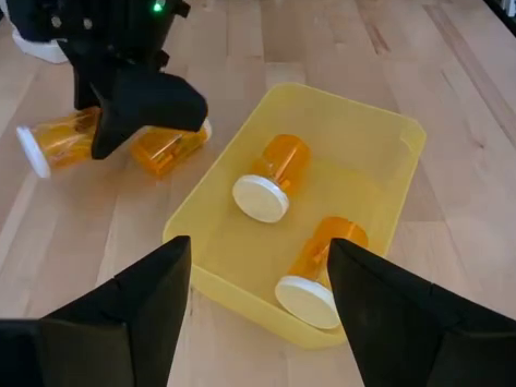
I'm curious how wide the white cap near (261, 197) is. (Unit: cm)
Close to 4.5 centimeters.

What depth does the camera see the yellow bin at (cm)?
The camera is 30.3 centimeters from the yellow bin.

